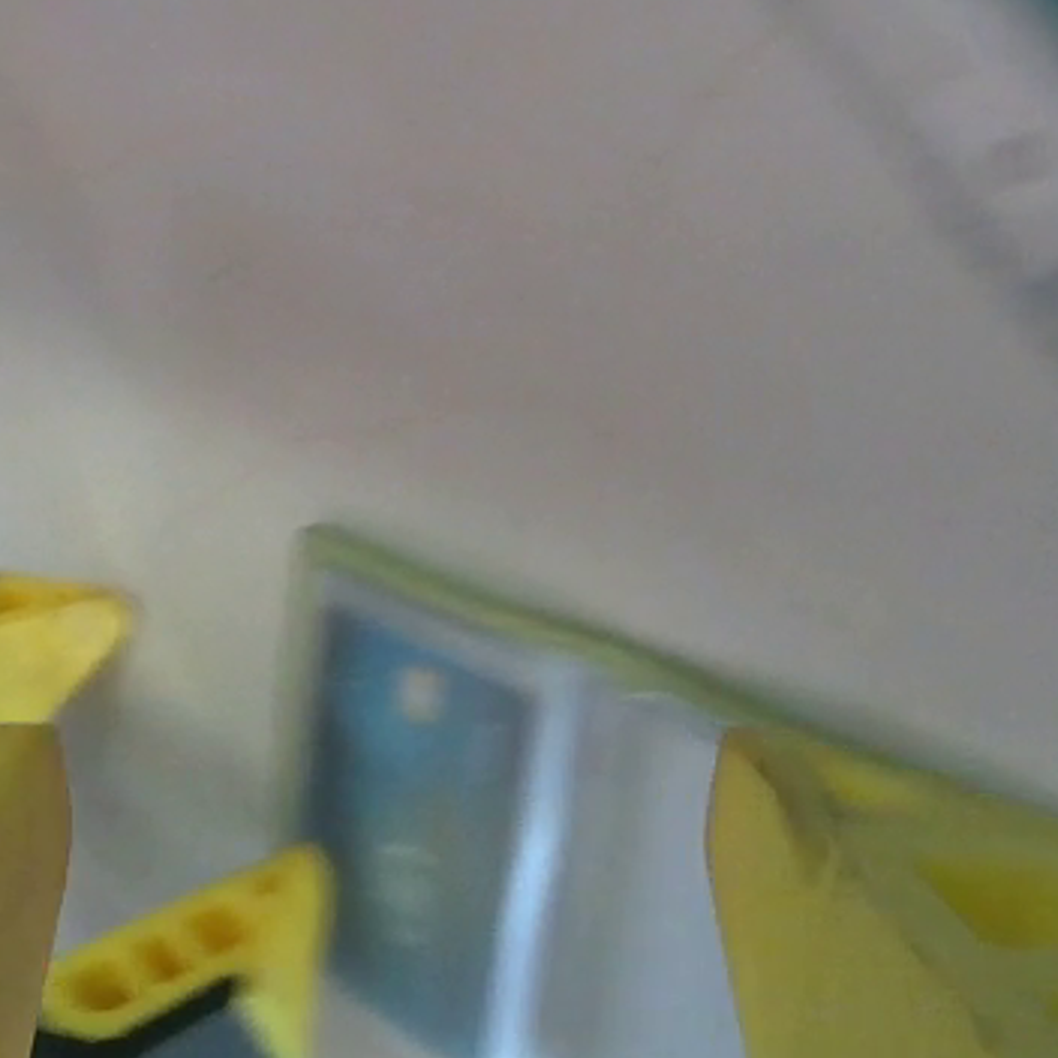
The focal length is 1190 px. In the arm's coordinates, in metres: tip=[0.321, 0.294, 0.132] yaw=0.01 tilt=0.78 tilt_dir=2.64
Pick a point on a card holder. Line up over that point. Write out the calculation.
Card holder: pixel (623, 828)
Where the gripper would land: (885, 517)
Offset right in the picture: about -0.042 m
Offset up in the picture: about -0.065 m
Picture right, in the arm's axes = (cos(yaw), sin(yaw)) = (cos(0.01), sin(0.01)) = (1.000, 0.010)
Picture up, in the arm's axes = (-sin(yaw), cos(yaw)) = (-0.010, 1.000)
Move = offset right * picture right + offset up * picture up = -0.042 * (1.000, 0.010) + (-0.065) * (-0.010, 1.000) = (-0.041, -0.065) m
New position = tip + move = (0.321, 0.294) + (-0.041, -0.065) = (0.280, 0.229) m
Distance to move = sqrt((-0.041)^2 + (-0.065)^2) = 0.077 m
Lined up to begin with (within 0.02 m)? 0.077 >= 0.02, so no
